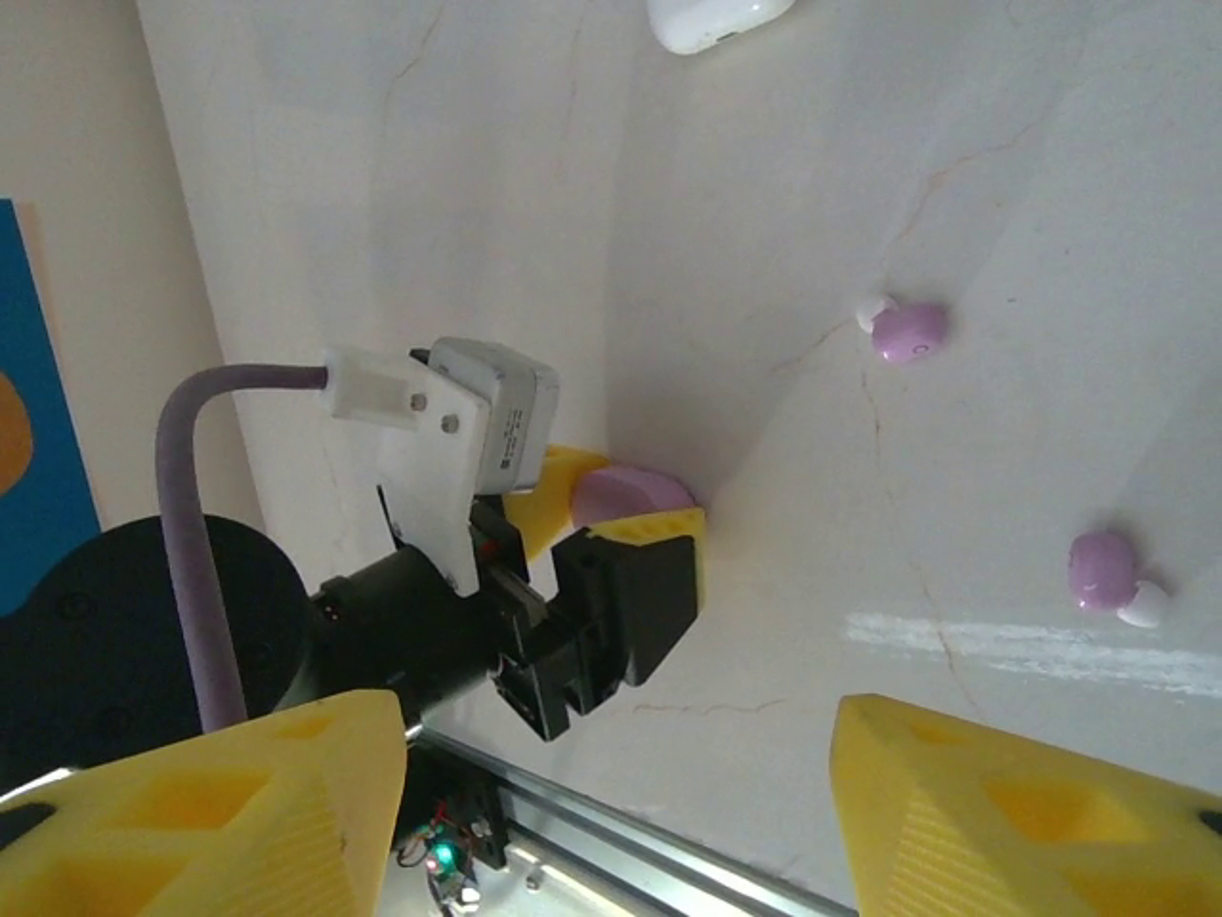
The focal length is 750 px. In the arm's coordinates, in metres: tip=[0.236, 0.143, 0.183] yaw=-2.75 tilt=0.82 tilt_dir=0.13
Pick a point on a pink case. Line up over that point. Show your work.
Pink case: at (632, 491)
Going straight down, the gripper lands at: (1057, 461)
Gap right in the picture ~ -0.145 m
Gap up in the picture ~ -0.040 m
Picture right, in the arm's axes = (cos(yaw), sin(yaw)) = (cos(-2.75), sin(-2.75)) = (-0.924, -0.382)
Picture up, in the arm's axes = (-sin(yaw), cos(yaw)) = (0.382, -0.924)
Move = gap right * picture right + gap up * picture up = -0.145 * (-0.924, -0.382) + (-0.040) * (0.382, -0.924) = (0.119, 0.092) m
New position = tip + move = (0.236, 0.143) + (0.119, 0.092) = (0.355, 0.235) m
Length of the move = sqrt(0.119**2 + 0.092**2) = 0.150 m
Lined up to begin with (within 0.02 m)? 0.150 >= 0.02, so no
